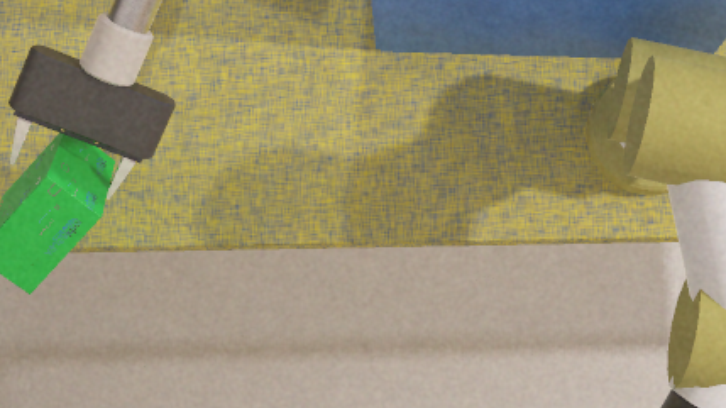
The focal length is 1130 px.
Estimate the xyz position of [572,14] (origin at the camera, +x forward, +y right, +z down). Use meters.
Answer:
(1.175, 0.223, -0.201)

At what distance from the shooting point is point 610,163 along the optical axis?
4.111 ft

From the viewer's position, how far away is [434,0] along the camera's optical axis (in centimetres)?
115.5

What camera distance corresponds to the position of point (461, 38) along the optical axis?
1265 millimetres

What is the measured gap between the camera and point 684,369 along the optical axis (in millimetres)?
982

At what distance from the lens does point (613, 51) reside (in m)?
1.288

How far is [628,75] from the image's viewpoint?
1.100 metres

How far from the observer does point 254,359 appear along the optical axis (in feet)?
6.900

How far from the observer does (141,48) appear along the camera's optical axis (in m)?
1.093

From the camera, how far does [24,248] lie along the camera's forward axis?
1.090m
